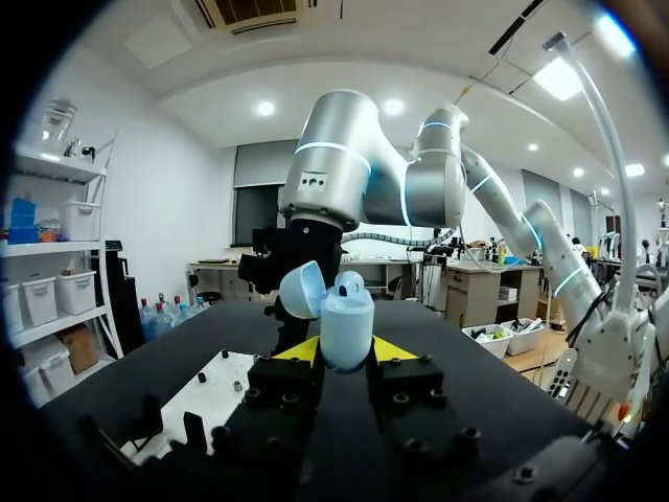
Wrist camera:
<question>In terms of distance from the camera, by what margin does the surface at (229, 256) exceed the surface at (459, 368)? Give it in feet. Tell me briefly.</question>
<answer>Around 8.5 feet deeper.</answer>
<question>Camera-to-surface at (177, 231) range? Give it in feet. Answer in a sentence.</question>
<answer>That's 6.5 feet.</answer>
<question>distance from camera to the surface at (282, 76)? Give it in feet. Tell me briefly.</question>
<answer>4.9 feet, roughly.</answer>
<question>How far back from the lens is the surface at (327, 266)? Give it in feet. Tell me briefly.</question>
<answer>Close to 0.7 feet.</answer>
<question>What's the distance to the surface at (197, 318) from the camera position? Give it in feet. Answer in a sentence.</question>
<answer>Its depth is about 1.6 feet.</answer>
<question>How far are the surface at (177, 231) and the surface at (448, 92) from each other? Give it in feet. Tell me briefly.</question>
<answer>11.0 feet or so.</answer>
<question>What's the z-distance of the surface at (448, 92) from the camera? Give it in feet. Answer in a sentence.</question>
<answer>It's 5.3 feet away.</answer>
